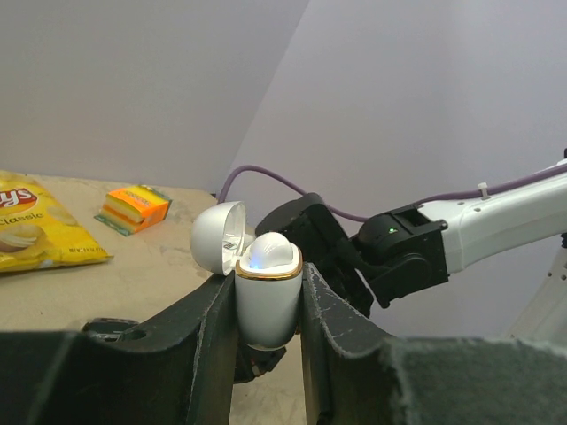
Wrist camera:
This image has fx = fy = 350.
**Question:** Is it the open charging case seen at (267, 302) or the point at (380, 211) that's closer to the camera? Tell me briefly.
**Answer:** Going with the open charging case seen at (267, 302).

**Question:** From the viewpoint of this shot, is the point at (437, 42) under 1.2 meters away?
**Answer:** yep

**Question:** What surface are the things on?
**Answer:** They are on a light beige tabletop.

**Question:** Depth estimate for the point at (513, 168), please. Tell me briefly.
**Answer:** About 0.654 meters from the camera.

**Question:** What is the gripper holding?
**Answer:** A small white case with its lid open

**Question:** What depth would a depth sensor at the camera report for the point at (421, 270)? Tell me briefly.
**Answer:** Around 0.296 meters.

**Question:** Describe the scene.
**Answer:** A dark two-fingered gripper is in the foreground with a small white, open-lidded case between its fingers. Behind it, a yellow chip bag and a small yellow and orange block-like item lie on a light tabletop. A white and black robot arm with a purple cable reaches in from the right, in front of a plain pale wall.

